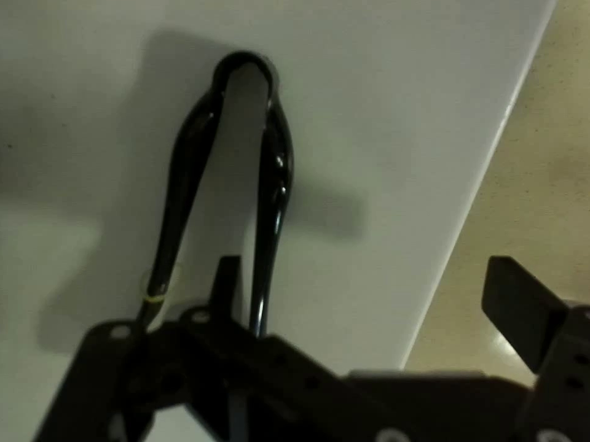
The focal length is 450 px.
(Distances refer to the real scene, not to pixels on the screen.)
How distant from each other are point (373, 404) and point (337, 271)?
0.118 meters

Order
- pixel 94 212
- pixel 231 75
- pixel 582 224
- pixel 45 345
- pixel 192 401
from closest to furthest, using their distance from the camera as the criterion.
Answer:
pixel 192 401 → pixel 231 75 → pixel 94 212 → pixel 45 345 → pixel 582 224

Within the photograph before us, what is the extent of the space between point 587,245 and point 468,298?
0.297m

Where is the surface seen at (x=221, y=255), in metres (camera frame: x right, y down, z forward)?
(-0.032, 0.015, 0.192)

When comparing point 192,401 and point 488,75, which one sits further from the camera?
point 488,75

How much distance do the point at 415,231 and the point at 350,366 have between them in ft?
0.238

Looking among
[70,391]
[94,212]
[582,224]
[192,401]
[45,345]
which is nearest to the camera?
[70,391]

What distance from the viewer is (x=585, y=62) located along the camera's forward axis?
3.097 feet

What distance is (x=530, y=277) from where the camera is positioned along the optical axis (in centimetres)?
14.0

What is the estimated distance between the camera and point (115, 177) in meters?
0.180

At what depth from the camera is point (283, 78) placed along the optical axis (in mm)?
166

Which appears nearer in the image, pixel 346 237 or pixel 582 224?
pixel 346 237

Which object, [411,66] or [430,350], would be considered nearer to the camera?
[411,66]

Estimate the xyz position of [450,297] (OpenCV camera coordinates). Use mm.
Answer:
(372, 184, 1100)

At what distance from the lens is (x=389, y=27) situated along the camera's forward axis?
160 millimetres

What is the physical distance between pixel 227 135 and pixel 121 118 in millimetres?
42

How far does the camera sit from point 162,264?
0.188 m

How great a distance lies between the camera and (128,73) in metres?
0.166

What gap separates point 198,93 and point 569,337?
0.138m

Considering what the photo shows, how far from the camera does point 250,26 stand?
0.525ft

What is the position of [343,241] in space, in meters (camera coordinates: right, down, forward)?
(0.020, 0.009, 0.189)

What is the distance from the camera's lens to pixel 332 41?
0.161 meters

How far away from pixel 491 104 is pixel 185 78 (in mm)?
113
